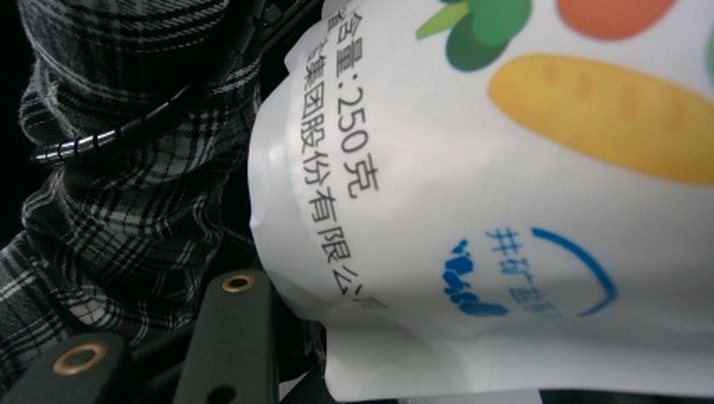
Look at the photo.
Operator: I'd like to know the distance between pixel (639, 39) and pixel (187, 238). Answer in centimeters. A rough figure will do. Answer in JSON.
Robot: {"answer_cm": 15}
Operator: I want to know how far pixel (127, 216) is from the camera. Answer in centimeters. A rough figure will do. Answer in JSON.
Robot: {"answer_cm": 12}
Operator: Which of the two, pixel (187, 238) or pixel (490, 376), is further from the camera? Answer in JSON.
Robot: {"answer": "pixel (187, 238)"}
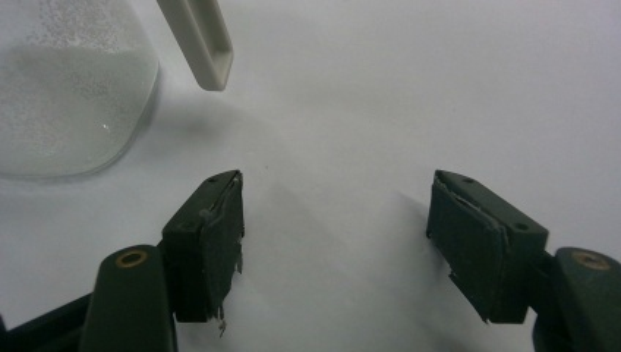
Operator: I'd like to know the distance between pixel (484, 137) and pixel (208, 269). Answer in centimeters. A rough figure will do. Answer in JSON.
Robot: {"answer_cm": 12}
Operator: I want to know how far pixel (110, 43) is from the camera. Answer in centimeters. A rough figure will do. Answer in JSON.
Robot: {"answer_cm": 16}
Operator: Which of the two, pixel (371, 148) or pixel (418, 310), is further from the camera? Answer in JSON.
Robot: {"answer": "pixel (371, 148)"}
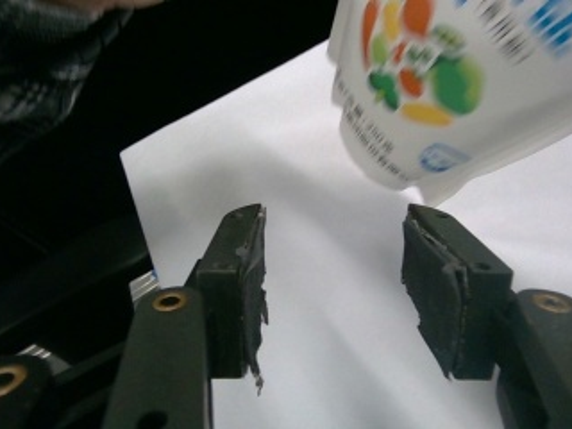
Operator: I'd like to know the distance between pixel (42, 328) and pixel (172, 193). Answer in centimeters. A rough figure will do. Answer in JSON.
Robot: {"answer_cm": 17}
Operator: I want to know how far pixel (172, 193) is from the camera. Answer in centimeters. A rough figure will do. Answer in JSON.
Robot: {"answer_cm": 32}
Operator: Which of the two, pixel (65, 251) or pixel (331, 190), is further from the camera? Answer in JSON.
Robot: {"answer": "pixel (65, 251)"}
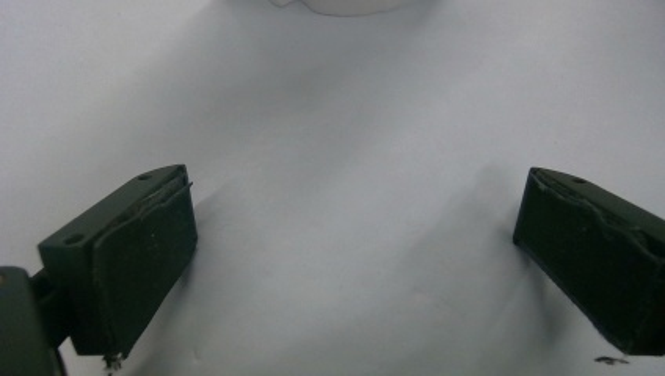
Operator: I'd like to know the distance between pixel (344, 321) and pixel (497, 263). Answer in centimeters. A rough figure will do. Answer in JSON.
Robot: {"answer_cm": 5}
Operator: I want to know how far pixel (104, 295) is from the camera. Answer in centimeters. A rough figure will do. Answer in JSON.
Robot: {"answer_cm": 6}
